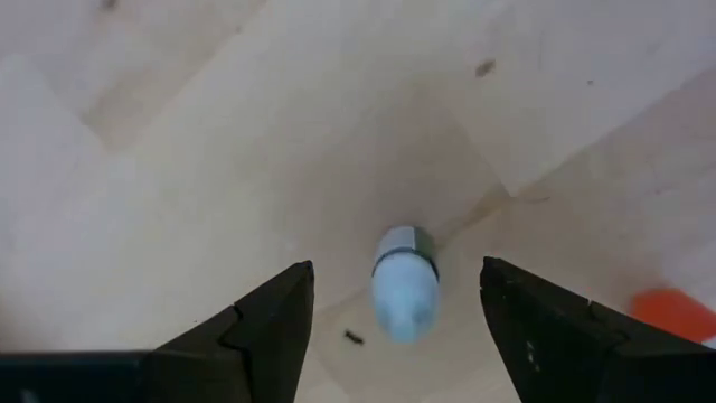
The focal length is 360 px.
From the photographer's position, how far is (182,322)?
0.145 m

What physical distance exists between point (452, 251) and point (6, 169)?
0.167 meters

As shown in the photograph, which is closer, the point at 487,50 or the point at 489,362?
the point at 487,50

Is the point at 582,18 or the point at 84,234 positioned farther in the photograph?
the point at 84,234

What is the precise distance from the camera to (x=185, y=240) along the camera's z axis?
0.134 metres

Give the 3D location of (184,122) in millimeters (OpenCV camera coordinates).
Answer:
(-60, -28, 121)

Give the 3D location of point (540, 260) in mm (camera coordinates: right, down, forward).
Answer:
(60, 18, 120)

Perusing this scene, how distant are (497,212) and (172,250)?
0.385 feet

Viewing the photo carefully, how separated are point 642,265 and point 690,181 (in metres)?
0.029

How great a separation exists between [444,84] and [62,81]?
0.128 meters

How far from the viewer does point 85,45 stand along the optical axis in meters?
0.118

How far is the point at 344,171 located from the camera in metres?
0.120

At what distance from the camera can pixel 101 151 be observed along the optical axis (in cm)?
12.8

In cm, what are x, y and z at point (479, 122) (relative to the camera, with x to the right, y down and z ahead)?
(3.6, -2.5, 11.1)

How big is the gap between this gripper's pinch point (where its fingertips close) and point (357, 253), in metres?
0.021

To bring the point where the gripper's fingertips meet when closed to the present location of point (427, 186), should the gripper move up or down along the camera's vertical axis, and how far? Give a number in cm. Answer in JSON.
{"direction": "up", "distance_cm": 2.5}

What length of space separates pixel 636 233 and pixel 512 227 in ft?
0.125

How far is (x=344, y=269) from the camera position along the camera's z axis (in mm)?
130

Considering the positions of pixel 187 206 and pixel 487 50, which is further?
pixel 187 206

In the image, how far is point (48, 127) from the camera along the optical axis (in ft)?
0.418

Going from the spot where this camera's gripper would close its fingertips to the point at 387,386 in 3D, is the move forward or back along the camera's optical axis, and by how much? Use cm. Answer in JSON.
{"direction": "forward", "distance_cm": 3.2}

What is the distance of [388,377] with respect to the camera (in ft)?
0.461

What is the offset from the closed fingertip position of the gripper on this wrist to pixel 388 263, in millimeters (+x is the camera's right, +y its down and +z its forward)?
(-3, -4, -15)

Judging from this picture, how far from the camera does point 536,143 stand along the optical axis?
0.111m

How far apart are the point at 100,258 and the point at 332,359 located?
0.326 ft
